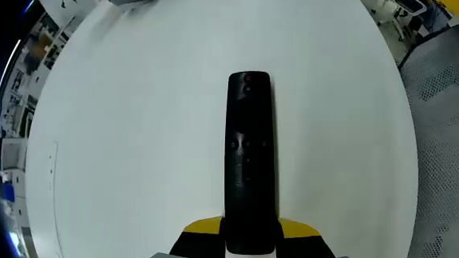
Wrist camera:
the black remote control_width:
36 millimetres
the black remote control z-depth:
108 millimetres
